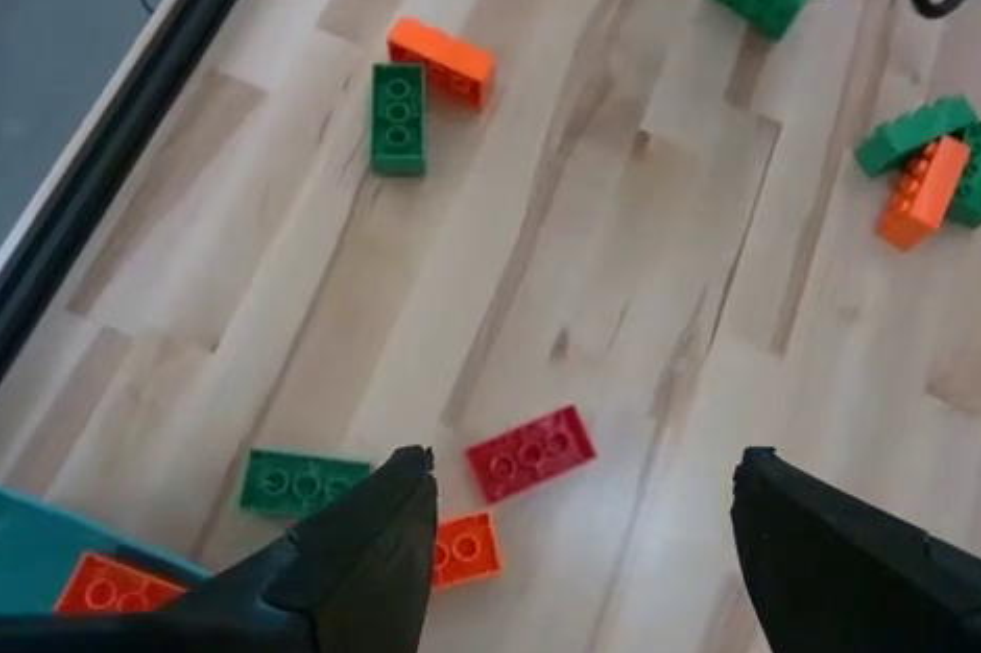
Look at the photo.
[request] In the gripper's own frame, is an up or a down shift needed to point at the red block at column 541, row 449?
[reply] Move down.
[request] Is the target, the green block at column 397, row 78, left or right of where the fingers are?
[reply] The answer is left.
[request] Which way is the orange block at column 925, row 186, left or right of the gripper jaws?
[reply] I'd say right.
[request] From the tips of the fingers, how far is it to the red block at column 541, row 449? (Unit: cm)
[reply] 25.0cm in a straight line.
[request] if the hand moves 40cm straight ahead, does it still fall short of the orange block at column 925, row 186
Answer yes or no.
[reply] no
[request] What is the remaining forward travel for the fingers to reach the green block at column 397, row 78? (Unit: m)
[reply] Around 0.347m forward.
